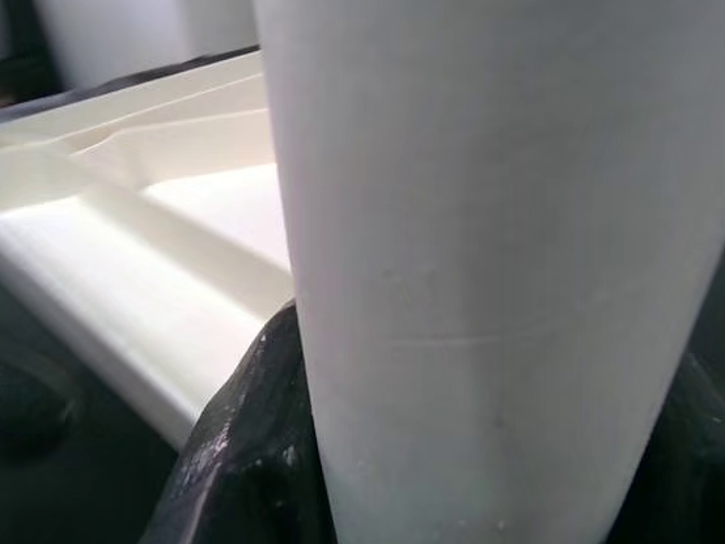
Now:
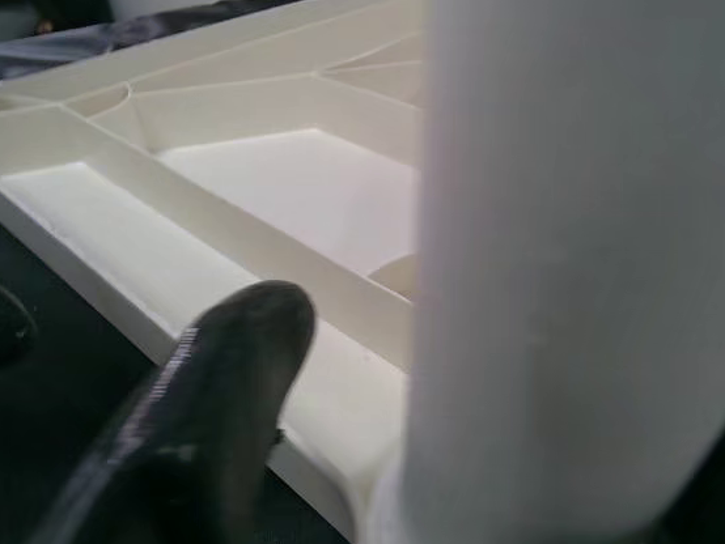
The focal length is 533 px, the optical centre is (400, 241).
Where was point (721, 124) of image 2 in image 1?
out of view
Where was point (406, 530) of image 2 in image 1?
out of view
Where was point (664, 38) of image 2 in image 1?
out of view
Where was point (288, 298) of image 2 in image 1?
on the gripper
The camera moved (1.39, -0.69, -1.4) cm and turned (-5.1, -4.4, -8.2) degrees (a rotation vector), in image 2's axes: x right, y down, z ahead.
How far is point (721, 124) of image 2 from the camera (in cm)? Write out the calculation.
In image 1: out of view, so can't triangulate
Depth: about 4.5 cm
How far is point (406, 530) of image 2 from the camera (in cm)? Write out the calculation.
In image 1: out of view, so can't triangulate
Depth: about 7.3 cm
